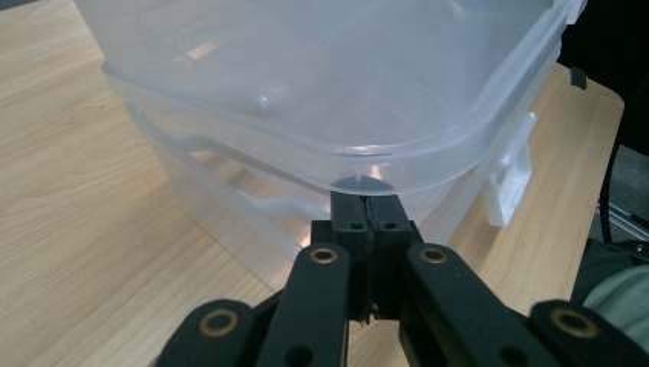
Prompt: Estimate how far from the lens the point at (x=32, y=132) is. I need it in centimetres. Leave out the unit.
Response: 26.9

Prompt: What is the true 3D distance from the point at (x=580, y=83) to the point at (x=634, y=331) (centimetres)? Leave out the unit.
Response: 32.4

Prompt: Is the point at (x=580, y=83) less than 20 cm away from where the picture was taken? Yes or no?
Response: No.

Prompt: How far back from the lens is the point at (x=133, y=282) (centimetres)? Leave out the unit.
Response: 22.1

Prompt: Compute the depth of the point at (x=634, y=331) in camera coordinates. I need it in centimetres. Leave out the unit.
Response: 27.7

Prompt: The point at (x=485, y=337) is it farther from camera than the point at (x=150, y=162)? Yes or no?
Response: No.

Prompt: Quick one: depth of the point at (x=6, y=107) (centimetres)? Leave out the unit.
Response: 27.8

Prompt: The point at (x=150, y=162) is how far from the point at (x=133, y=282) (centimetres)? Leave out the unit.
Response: 10.1

